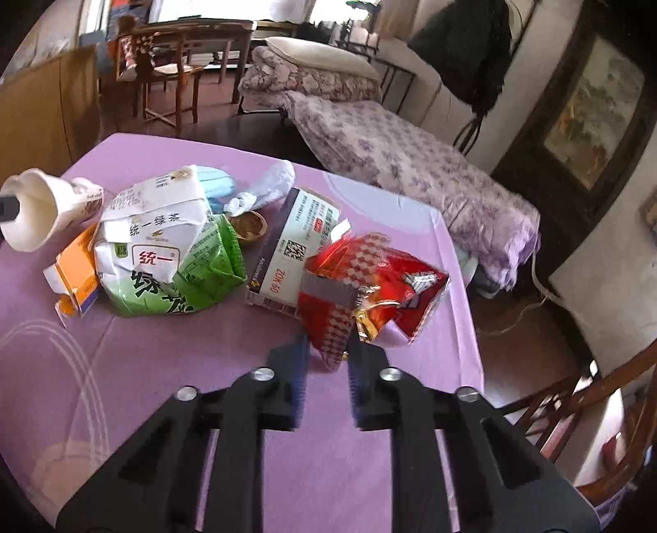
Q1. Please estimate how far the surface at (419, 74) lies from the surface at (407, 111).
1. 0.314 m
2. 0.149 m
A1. 1.

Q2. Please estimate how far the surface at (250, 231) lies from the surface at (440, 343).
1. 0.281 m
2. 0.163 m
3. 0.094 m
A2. 2.

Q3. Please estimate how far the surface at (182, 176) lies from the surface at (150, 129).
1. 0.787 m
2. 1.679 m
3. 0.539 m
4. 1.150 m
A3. 2.

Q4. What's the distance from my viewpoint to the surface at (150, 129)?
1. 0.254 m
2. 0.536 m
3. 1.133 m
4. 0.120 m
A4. 3.

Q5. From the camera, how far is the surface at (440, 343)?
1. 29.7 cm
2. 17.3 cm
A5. 2.

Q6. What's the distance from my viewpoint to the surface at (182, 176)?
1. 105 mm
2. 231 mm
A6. 1.

